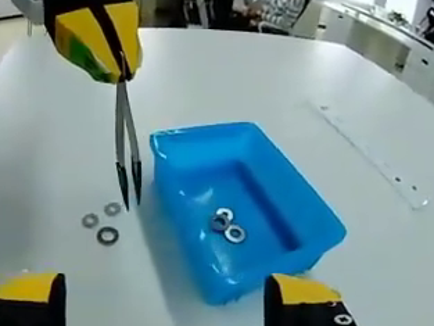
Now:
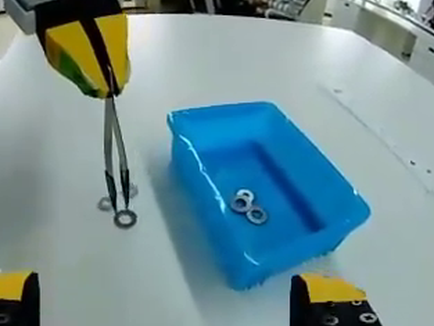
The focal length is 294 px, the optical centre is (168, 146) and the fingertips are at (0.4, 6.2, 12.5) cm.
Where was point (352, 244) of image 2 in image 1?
[330, 262]
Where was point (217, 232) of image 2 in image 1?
[195, 250]
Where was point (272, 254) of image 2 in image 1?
[249, 272]
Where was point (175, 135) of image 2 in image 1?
[157, 156]
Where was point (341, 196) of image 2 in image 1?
[319, 216]
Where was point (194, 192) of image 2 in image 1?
[175, 211]
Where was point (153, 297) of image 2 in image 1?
[133, 311]
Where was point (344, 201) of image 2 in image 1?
[322, 222]
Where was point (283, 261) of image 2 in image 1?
[255, 280]
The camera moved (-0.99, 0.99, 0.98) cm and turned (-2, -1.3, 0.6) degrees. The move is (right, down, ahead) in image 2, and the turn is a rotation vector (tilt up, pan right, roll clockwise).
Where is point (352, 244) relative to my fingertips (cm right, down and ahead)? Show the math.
Same point in image 1: (330, 262)
Lens distortion: too large to triangulate
Estimated depth: about 22.4 cm
Right of the camera: about 17.3 cm
Down from the camera: about 9.2 cm
From the fingertips = (right, down, depth) - fingertips = (17.3, 9.2, 22.4) - (0.4, 6.2, 12.5) = (16.9, 3.0, 9.9) cm
Would the fingertips close on that exact spot? no
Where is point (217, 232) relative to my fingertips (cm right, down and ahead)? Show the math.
Same point in image 1: (195, 250)
Lens distortion: small
Without the rotation = (195, 250) rotated by (2, 1.3, -0.6) degrees = (202, 239)
Parallax in x = 202 - 217 = -15 px
Pixels from centre = 202 - 168 = 34 px
Depth = (focal length * move right - pixels from centre * move ahead) / parallax = (294 * (-0.99) - 34 * 0.98) / (-15) = (-291.06 - 33.32) / (-15) = -324.38 / (-15) = 21.6 cm
Right of the camera: about 3.7 cm
Down from the camera: about 6.6 cm
From the fingertips = (right, down, depth) - fingertips = (3.7, 6.6, 21.6) - (0.4, 6.2, 12.5) = (3.3, 0.4, 9.1) cm
Would the fingertips close on that exact spot? no
